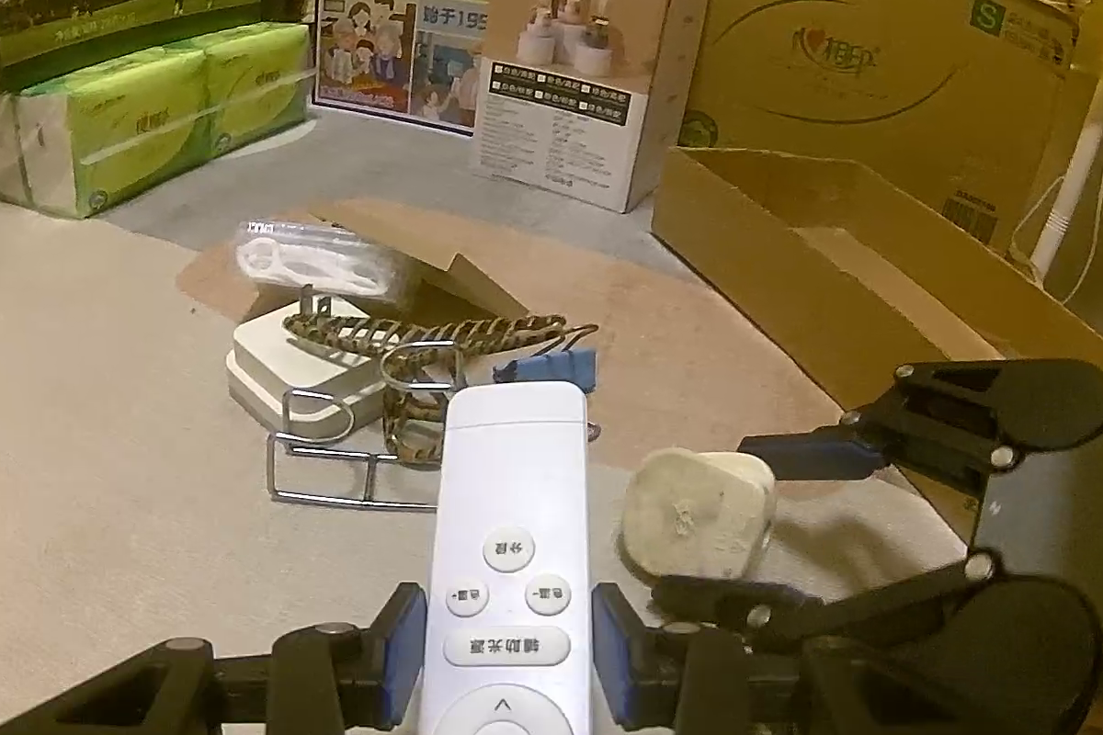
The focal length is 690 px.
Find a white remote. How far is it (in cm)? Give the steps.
Location: (504, 585)
Opposite edges: (429, 583), (590, 583)
Span in the image = 590 - 429 = 161 px
Physical span ~ 3.6 cm
Distance from the camera = focal length * physical span / span in the image = 690 * 3.6 / 161 = 15.4 cm
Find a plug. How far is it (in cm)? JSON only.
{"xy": [699, 516], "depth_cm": 21.6}
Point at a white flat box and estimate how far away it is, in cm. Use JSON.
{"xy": [295, 369], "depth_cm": 25.2}
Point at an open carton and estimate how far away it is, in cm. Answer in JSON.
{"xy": [833, 264], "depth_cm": 31.1}
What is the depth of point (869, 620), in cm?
15.0
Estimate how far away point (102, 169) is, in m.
0.380
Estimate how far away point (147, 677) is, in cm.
8.2
